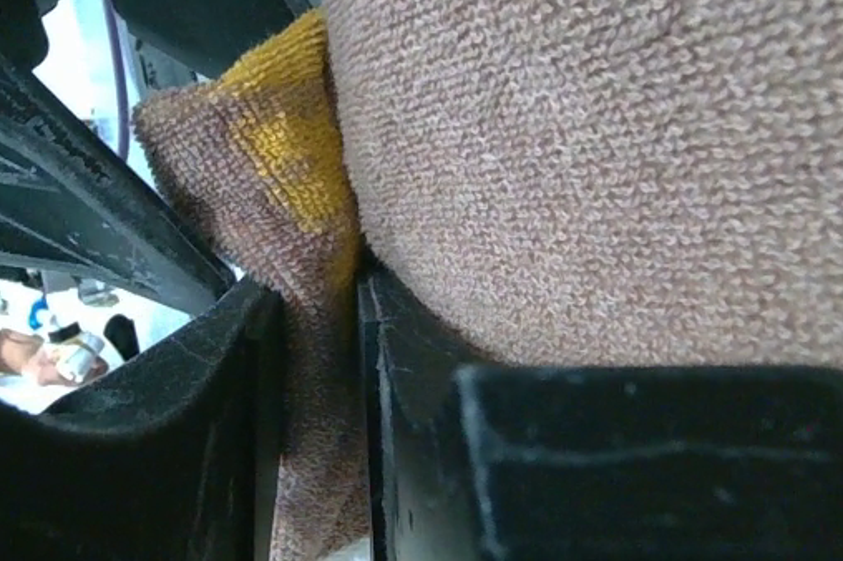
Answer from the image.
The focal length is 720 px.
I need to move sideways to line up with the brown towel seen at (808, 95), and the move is 4.0 cm right.
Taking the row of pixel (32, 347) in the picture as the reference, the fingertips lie above it.
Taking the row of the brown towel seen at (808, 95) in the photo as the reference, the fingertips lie below it.
